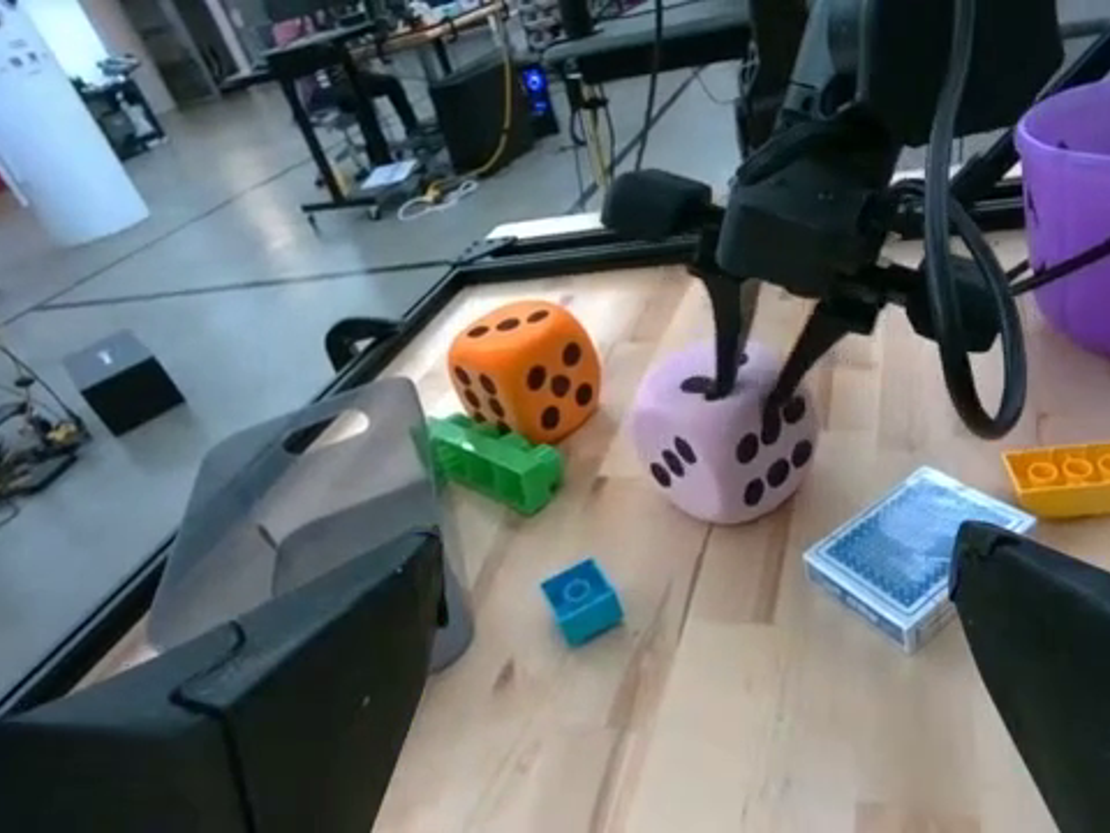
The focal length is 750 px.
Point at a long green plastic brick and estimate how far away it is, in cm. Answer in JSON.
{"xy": [496, 463], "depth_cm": 47.4}
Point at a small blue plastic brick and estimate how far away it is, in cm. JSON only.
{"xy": [579, 600], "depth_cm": 37.4}
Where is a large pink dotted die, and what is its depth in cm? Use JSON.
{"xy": [734, 452], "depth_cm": 38.6}
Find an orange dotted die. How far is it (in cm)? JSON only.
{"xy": [526, 369], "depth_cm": 50.0}
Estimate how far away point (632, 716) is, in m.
0.34
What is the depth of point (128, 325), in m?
3.90
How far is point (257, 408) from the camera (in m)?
2.79
